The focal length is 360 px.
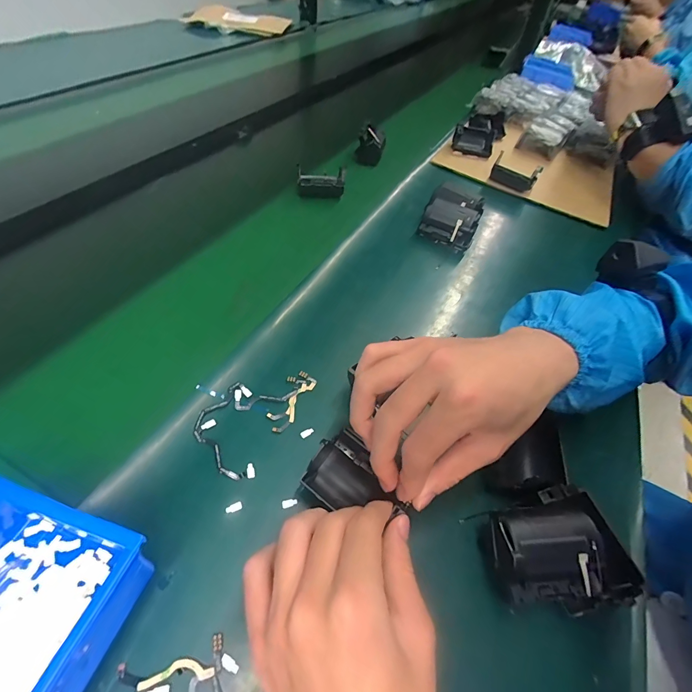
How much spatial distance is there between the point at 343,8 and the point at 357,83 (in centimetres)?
75.8

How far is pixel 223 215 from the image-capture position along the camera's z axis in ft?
2.057

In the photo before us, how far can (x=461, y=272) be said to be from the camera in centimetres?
44.8

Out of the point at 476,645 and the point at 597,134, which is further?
the point at 597,134

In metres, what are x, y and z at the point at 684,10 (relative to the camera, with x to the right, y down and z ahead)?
(1.382, -1.372, 1.471)

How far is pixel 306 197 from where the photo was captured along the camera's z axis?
0.527 metres

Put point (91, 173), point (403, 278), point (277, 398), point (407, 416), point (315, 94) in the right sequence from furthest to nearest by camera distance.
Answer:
point (315, 94) → point (91, 173) → point (403, 278) → point (277, 398) → point (407, 416)

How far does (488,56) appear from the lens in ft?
3.651

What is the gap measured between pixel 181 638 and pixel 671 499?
49.0 centimetres

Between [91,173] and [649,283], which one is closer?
[649,283]

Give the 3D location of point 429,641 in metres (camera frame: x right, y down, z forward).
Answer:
(0.041, 0.144, 0.175)

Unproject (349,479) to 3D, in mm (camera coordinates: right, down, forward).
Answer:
(2, 98, 263)

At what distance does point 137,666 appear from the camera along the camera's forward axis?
0.196 meters

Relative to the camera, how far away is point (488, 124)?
67.0 cm

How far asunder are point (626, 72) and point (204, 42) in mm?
1008

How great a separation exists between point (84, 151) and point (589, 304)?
3.420ft

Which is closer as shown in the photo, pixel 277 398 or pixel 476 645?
pixel 476 645

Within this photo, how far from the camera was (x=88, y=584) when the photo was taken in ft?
0.690

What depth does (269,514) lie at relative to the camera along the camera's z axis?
25.2 cm

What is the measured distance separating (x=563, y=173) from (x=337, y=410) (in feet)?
2.246

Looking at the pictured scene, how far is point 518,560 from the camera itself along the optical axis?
0.725ft

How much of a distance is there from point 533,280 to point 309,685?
442 mm

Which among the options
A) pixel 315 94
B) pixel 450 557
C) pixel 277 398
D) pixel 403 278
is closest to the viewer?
pixel 450 557
